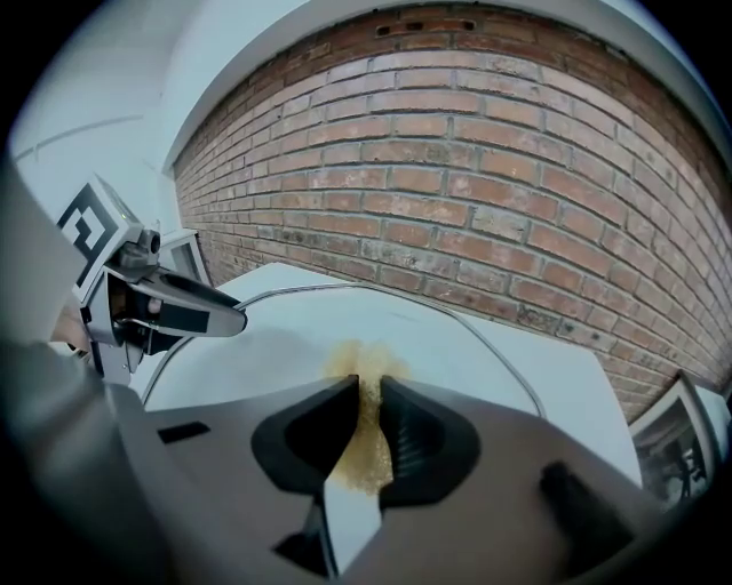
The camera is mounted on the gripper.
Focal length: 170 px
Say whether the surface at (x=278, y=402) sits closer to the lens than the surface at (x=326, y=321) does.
yes
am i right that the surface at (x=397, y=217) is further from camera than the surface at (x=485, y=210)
yes
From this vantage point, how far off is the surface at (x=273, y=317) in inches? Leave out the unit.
10.0
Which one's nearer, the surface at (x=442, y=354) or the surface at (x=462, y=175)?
surface at (x=442, y=354)
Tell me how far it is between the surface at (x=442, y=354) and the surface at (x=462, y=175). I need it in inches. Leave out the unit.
13.0
